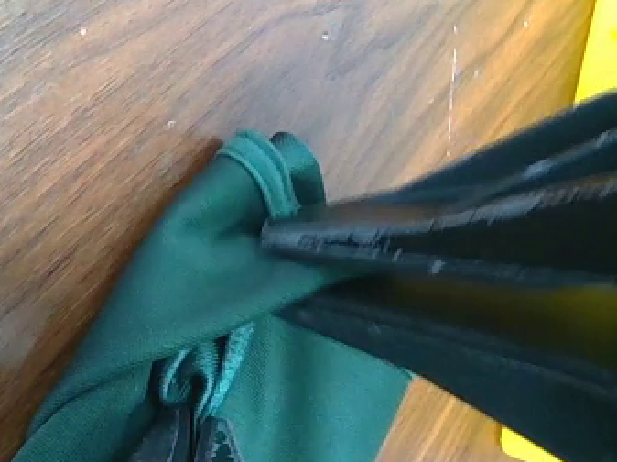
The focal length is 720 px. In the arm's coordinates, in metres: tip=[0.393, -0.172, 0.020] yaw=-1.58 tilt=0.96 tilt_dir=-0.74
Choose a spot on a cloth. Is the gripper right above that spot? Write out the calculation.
Cloth: at (187, 329)
Where the gripper would land: (161, 417)
Gap right in the image ≈ -0.006 m, after correcting for the viewing angle (in raw pixels, the point is right of the landing spot)
Gap up in the image ≈ 0.024 m
Image right, in the arm's axes = (cos(yaw), sin(yaw)) = (cos(-1.58), sin(-1.58)) = (-0.009, -1.000)
Image up, in the arm's axes = (-sin(yaw), cos(yaw)) = (1.000, -0.009)
Move = gap right · image right + gap up · image up = -0.006 · (-0.009, -1.000) + 0.024 · (1.000, -0.009) = (0.024, 0.006) m
Target = tip + move = (0.393, -0.172) + (0.024, 0.006) = (0.417, -0.166) m
Distance to move = √(0.024² + 0.006²) = 0.025 m
Lined up (within 0.02 m)? 0.025 ≥ 0.02, so no
